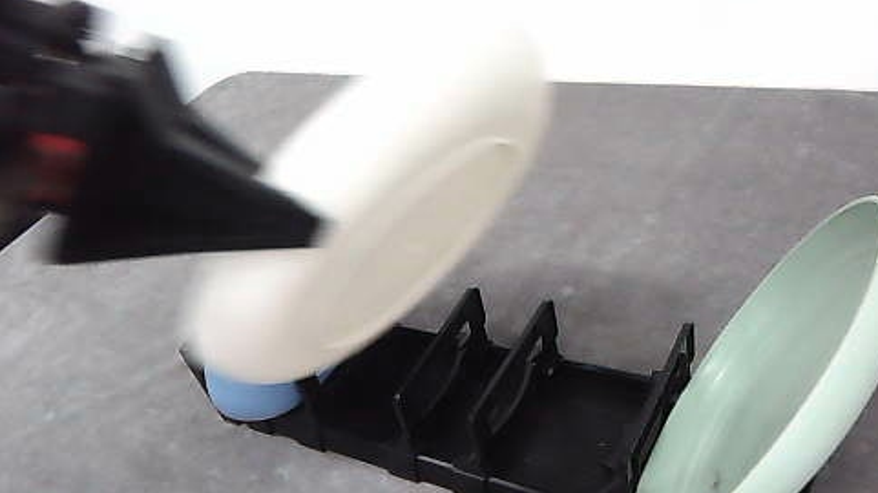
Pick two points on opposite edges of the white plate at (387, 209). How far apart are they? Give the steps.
Real size ~ 18.8 cm
Edge pixels: (209, 364), (533, 40)
Apparent size = sqrt((533 - 209)**2 + (364 - 40)**2) = 458 px
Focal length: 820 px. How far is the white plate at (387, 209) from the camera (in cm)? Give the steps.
Depth = focal length * real size / apparent size = 820 * 18.8 / 458 = 33.7 cm
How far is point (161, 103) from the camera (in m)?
0.267
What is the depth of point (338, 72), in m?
1.023
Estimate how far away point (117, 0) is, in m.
1.162
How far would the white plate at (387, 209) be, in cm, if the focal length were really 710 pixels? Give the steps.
Depth = focal length * real size / apparent size = 710 * 18.8 / 458 = 29.1 cm
